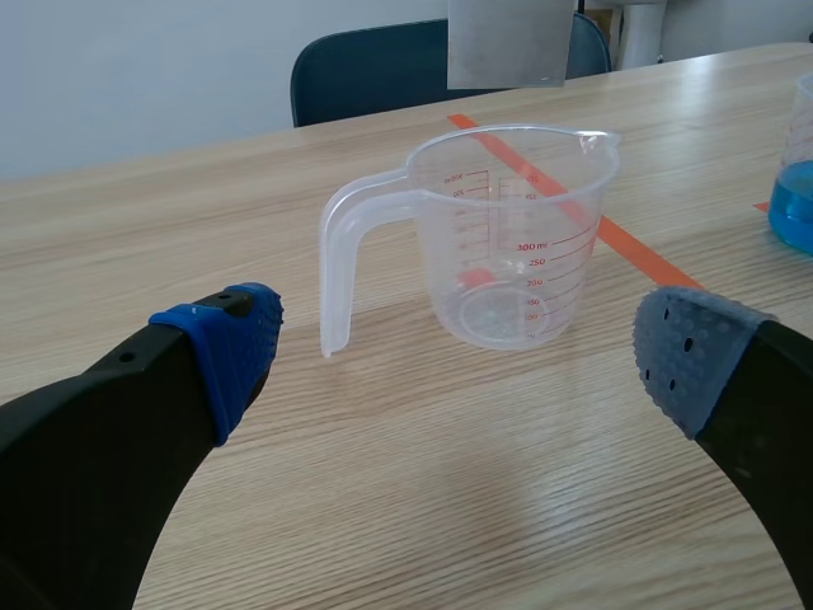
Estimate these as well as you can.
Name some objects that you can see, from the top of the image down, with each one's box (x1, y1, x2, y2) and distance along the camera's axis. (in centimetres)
dark blue chair: [291, 14, 611, 127]; 65.5 cm
orange tape strip: [448, 114, 702, 288]; 29.0 cm
clear plastic measuring cup: [320, 125, 620, 357]; 19.3 cm

